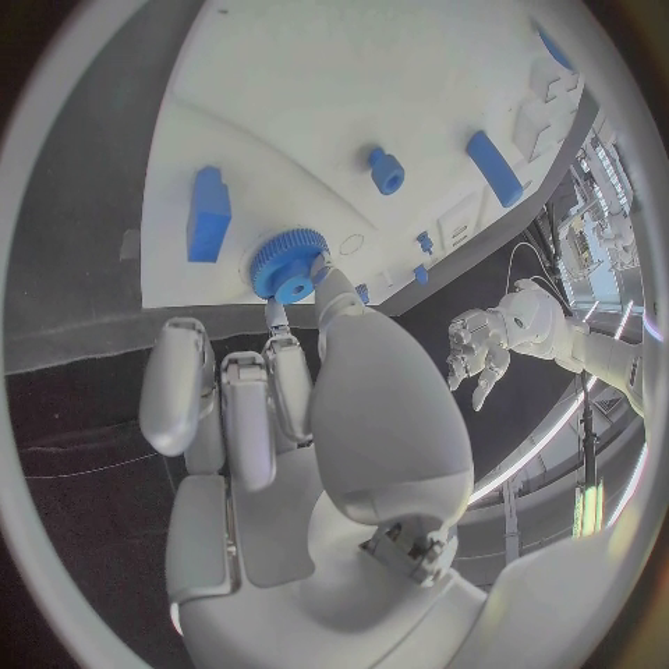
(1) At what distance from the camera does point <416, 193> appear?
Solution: It's about 105 millimeters away.
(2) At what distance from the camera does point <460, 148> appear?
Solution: It's about 74 millimeters away.
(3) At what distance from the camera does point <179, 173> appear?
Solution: It's about 49 millimeters away.
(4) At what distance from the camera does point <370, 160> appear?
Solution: It's about 70 millimeters away.
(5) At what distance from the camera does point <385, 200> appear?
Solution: It's about 101 millimeters away.
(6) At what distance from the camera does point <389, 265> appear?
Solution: It's about 233 millimeters away.
